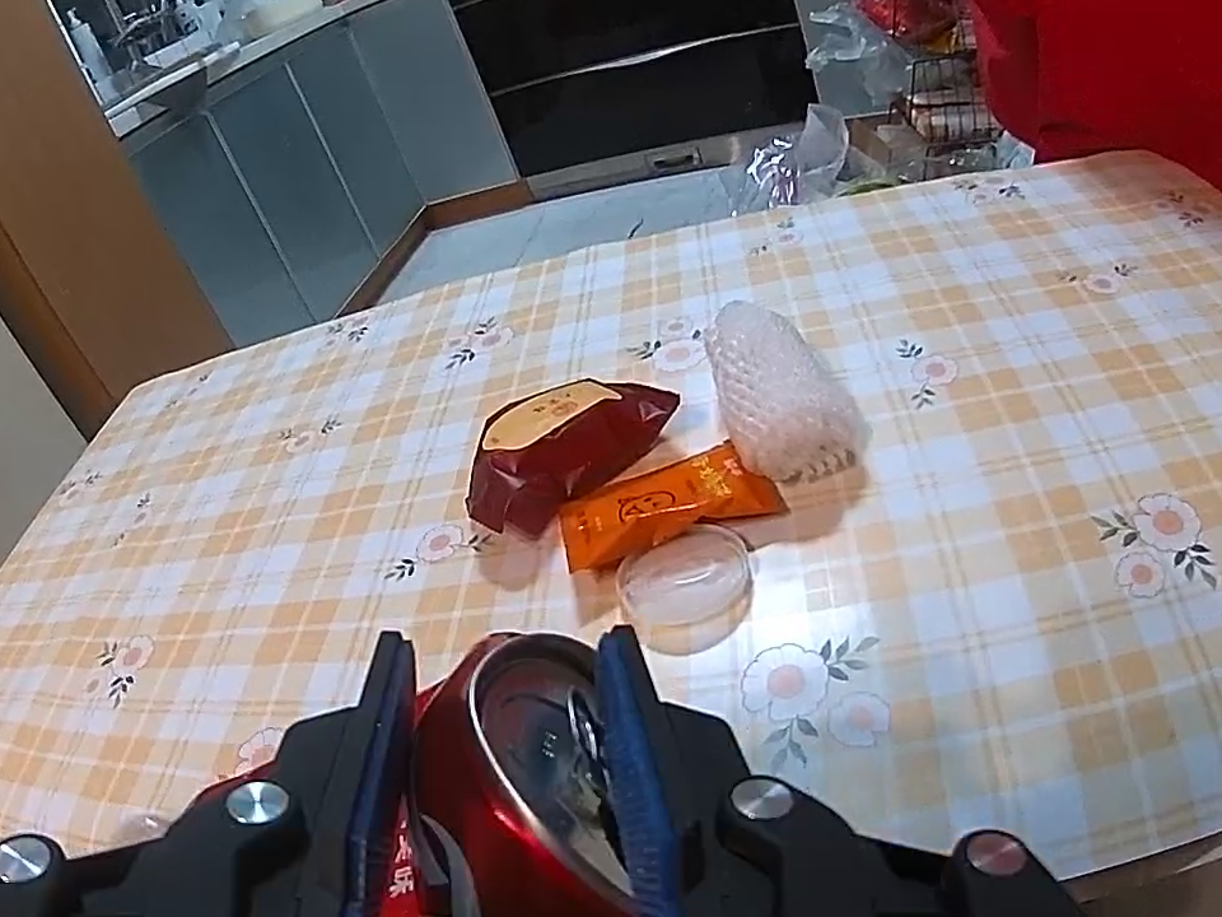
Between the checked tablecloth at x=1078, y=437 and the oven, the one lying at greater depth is the oven.
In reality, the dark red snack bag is 7.0cm wide.
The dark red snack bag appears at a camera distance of 44.5cm.
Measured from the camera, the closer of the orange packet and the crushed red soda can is the crushed red soda can.
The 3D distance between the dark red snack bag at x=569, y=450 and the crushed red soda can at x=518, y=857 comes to 36.0cm.
